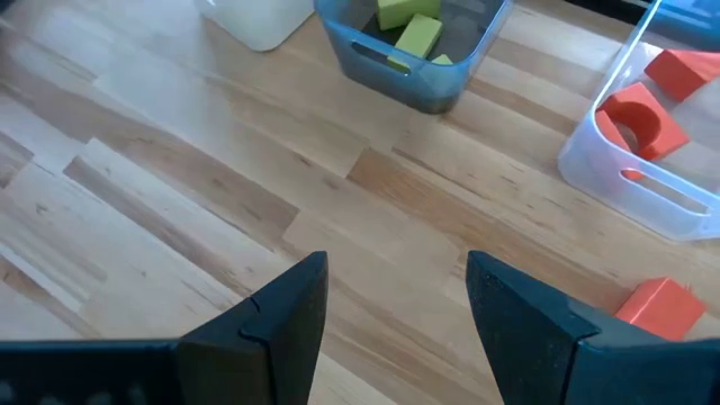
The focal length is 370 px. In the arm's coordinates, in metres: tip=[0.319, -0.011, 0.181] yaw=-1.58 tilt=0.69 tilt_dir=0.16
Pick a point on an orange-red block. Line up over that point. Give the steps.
Orange-red block: at (664, 309)
Going straight down, the gripper lands at: (413, 302)
Gap right in the image ≈ 0.171 m
Gap up in the image ≈ -0.007 m
Image right, in the arm's axes = (cos(yaw), sin(yaw)) = (cos(-1.58), sin(-1.58)) = (-0.009, -1.000)
Image up, in the arm's axes = (-sin(yaw), cos(yaw)) = (1.000, -0.009)
Move = gap right × image right + gap up × image up = 0.171 × (-0.009, -1.000) + (-0.007) × (1.000, -0.009) = (-0.009, -0.171) m
New position = tip + move = (0.319, -0.011) + (-0.009, -0.171) = (0.310, -0.182) m
Length of the move = √((-0.009)² + (-0.171)²) = 0.171 m
Lined up to begin with (within 0.02 m)? 0.171 ≥ 0.02, so no
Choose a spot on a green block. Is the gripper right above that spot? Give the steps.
Green block: at (421, 34)
Going straight down, the gripper lands at: (413, 302)
Gap right in the image ≈ 0.016 m
Gap up in the image ≈ 0.242 m
Image right, in the arm's axes = (cos(yaw), sin(yaw)) = (cos(-1.58), sin(-1.58)) = (-0.009, -1.000)
Image up, in the arm's axes = (-sin(yaw), cos(yaw)) = (1.000, -0.009)
Move = gap right × image right + gap up × image up = 0.016 × (-0.009, -1.000) + 0.242 × (1.000, -0.009) = (0.242, -0.018) m
New position = tip + move = (0.319, -0.011) + (0.242, -0.018) = (0.561, -0.029) m
Length of the move = √(0.242² + (-0.018)²) = 0.243 m
Lined up (within 0.02 m)? 0.243 ≥ 0.02, so no
